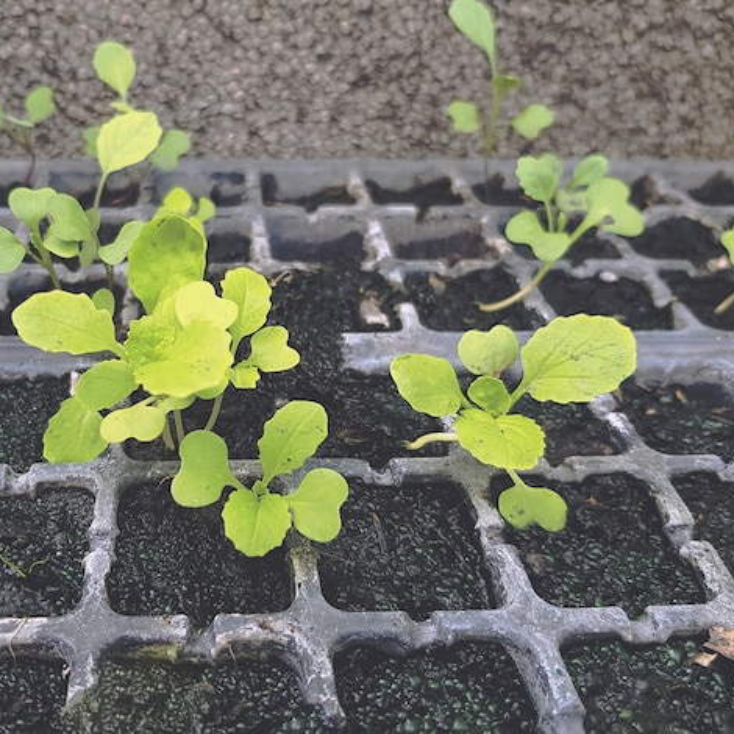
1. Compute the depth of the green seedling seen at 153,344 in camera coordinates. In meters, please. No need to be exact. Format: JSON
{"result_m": 0.24}
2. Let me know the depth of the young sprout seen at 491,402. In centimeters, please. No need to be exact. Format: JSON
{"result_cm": 26}
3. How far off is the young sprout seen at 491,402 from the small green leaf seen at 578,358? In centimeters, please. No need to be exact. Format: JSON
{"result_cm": 2}
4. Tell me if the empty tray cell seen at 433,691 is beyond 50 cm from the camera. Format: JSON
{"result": false}
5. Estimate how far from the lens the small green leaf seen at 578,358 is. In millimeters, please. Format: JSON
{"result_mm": 253}
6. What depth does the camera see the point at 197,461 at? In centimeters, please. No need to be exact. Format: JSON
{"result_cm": 24}
